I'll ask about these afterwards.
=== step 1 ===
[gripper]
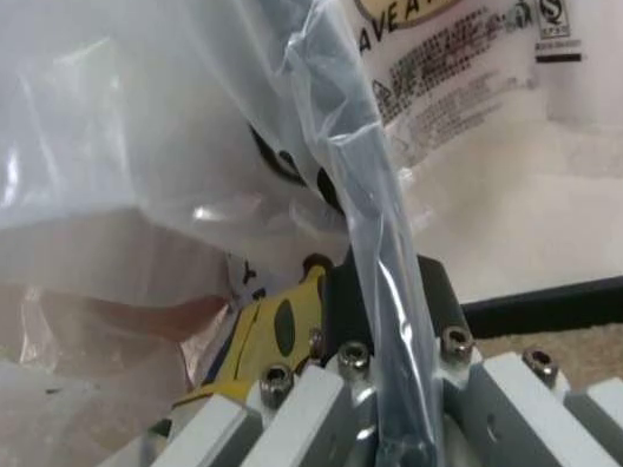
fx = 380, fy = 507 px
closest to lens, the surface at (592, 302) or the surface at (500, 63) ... The surface at (500, 63)
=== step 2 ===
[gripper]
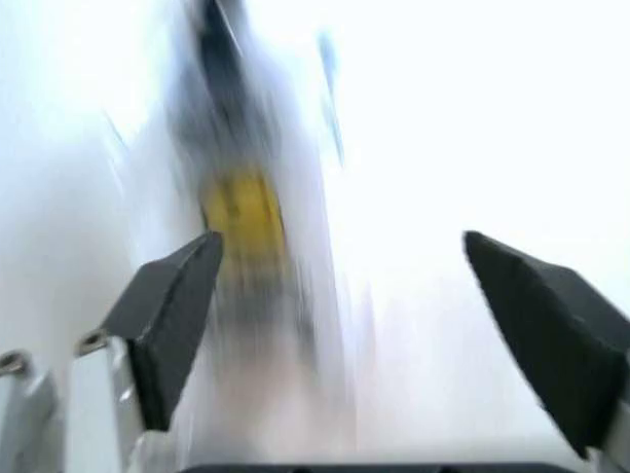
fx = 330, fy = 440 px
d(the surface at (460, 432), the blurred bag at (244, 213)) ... 40 centimetres
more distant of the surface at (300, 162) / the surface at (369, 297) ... The surface at (369, 297)
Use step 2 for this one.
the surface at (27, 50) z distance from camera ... 41 centimetres
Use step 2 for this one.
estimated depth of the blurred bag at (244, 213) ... 43 centimetres
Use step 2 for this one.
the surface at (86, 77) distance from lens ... 41 centimetres
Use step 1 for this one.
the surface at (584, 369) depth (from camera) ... 39 centimetres
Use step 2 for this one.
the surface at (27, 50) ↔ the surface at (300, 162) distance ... 37 centimetres
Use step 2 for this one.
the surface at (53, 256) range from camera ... 47 centimetres
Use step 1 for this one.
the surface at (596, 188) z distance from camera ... 34 centimetres
